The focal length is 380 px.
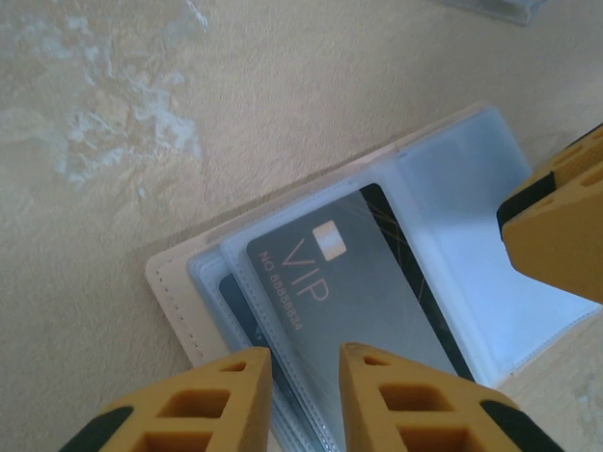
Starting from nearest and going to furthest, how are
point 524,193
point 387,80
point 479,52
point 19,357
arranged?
point 19,357 → point 524,193 → point 387,80 → point 479,52

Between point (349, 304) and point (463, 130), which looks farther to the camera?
point (463, 130)

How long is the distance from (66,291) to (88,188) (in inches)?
1.15

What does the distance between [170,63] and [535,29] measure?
0.19 m

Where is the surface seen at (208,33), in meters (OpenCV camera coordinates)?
(-0.032, -0.067, 0.128)

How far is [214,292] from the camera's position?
10.7 cm

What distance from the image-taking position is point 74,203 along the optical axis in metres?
0.10

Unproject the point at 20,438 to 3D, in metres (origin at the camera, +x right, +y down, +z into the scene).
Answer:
(-0.070, 0.053, 0.092)

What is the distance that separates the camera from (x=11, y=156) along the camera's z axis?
101 millimetres

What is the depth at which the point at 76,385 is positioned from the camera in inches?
3.87

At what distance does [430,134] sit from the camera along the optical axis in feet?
0.52

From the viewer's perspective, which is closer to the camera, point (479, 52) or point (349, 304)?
point (349, 304)

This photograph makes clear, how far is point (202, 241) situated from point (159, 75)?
55mm

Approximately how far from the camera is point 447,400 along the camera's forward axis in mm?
64

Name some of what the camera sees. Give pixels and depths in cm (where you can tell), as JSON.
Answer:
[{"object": "loose cards", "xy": [488, 3]}, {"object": "VIP card", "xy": [342, 284], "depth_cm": 11.8}]

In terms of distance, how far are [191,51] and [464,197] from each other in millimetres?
118

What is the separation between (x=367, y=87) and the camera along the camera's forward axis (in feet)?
0.49

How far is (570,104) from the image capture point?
201 mm
